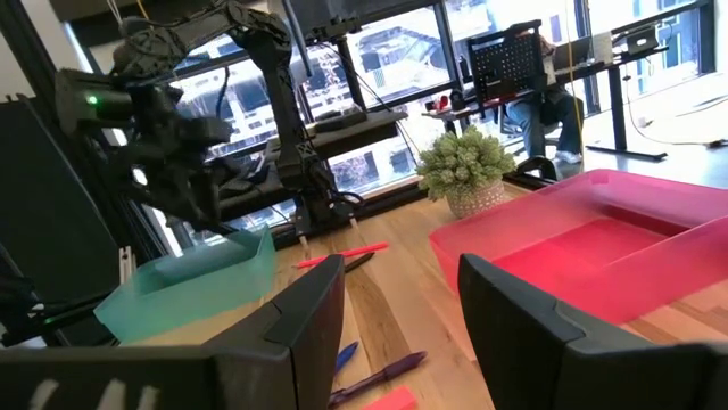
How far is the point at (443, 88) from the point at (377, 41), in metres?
0.766 metres
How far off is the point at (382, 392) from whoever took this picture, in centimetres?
32.6 centimetres
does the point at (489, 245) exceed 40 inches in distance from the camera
No
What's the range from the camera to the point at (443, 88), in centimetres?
358.6 centimetres
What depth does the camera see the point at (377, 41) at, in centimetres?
339.4 centimetres
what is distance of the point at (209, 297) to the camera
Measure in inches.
21.7 inches
